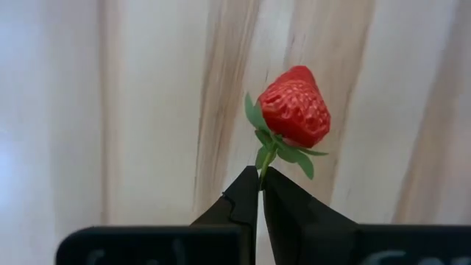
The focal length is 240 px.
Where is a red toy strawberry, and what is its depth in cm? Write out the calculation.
Location: (288, 116)
Edges: (255, 131), (330, 117)
Apparent span = √((330 − 255)² + (131 − 117)²) = 76 px
True span ≈ 3.0 cm
Depth = focal length × true span / apparent span = 240 × 3.0 / 76 = 9.5 cm
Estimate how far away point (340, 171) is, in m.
0.15
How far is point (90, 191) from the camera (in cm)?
15.0
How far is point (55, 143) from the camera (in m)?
0.14
